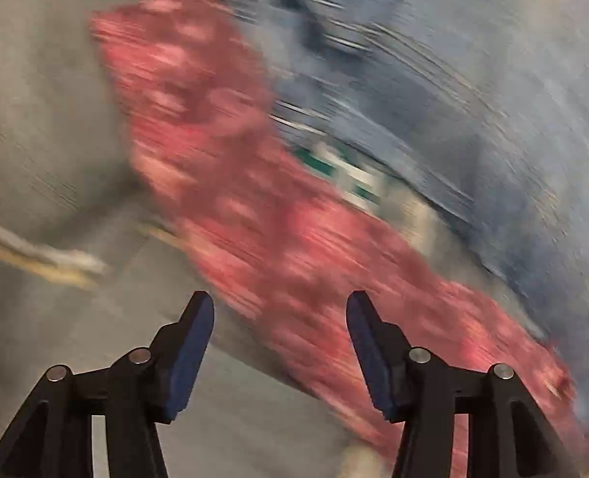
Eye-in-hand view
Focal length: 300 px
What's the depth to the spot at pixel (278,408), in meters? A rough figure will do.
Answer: 0.20
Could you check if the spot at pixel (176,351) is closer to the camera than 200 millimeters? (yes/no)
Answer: yes
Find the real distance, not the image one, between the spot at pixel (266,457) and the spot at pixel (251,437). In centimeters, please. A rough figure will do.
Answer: 2
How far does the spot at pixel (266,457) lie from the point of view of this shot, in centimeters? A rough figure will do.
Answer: 19
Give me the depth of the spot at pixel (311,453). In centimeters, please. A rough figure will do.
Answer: 20
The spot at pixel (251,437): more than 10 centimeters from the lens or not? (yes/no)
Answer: yes
